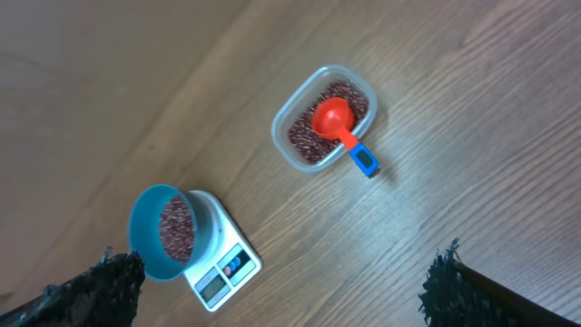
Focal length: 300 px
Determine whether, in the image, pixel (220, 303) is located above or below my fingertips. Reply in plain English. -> In the image, pixel (220, 303) is below the fingertips.
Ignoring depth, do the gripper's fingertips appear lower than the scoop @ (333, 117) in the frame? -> Yes.
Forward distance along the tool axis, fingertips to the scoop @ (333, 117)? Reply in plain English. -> 0.368 metres along the approach axis.
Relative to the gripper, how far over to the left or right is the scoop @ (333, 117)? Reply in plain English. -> It comes to 0.067 metres right.
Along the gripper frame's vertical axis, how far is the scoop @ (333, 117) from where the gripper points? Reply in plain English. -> The gripper should go 0.054 metres down.
